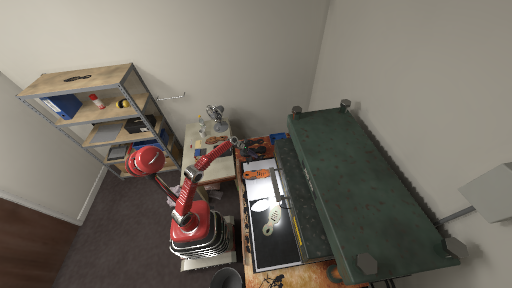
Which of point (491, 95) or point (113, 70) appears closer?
point (491, 95)

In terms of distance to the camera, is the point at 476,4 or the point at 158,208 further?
the point at 158,208

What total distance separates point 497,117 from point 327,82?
1511 mm

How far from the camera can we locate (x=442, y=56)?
0.90 meters

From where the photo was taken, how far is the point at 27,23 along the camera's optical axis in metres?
1.61

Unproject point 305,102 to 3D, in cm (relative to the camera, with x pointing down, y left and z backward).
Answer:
(-63.3, -75.5, -274.5)

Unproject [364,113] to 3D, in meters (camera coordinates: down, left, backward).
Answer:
(-0.261, -0.930, -1.543)

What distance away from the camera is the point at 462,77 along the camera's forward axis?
2.726ft

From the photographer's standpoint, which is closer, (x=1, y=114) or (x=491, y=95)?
(x=491, y=95)

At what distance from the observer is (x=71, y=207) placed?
2374 millimetres

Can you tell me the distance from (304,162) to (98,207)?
3054 mm

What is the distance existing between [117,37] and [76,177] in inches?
79.53

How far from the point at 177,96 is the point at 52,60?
47.51 inches

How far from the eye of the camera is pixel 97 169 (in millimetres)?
2860

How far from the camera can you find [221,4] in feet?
5.59

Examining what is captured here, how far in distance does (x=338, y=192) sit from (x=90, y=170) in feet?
11.26

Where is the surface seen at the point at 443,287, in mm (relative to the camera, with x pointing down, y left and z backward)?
(854, -1116, -1071)

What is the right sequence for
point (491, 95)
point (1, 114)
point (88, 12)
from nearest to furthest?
point (491, 95), point (88, 12), point (1, 114)

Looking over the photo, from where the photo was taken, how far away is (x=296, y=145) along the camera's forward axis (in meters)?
1.45

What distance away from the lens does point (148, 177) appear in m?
1.20

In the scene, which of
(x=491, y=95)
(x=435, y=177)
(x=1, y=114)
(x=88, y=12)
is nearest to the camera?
(x=491, y=95)

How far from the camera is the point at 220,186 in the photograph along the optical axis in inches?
106.71

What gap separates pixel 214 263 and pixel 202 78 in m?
2.13
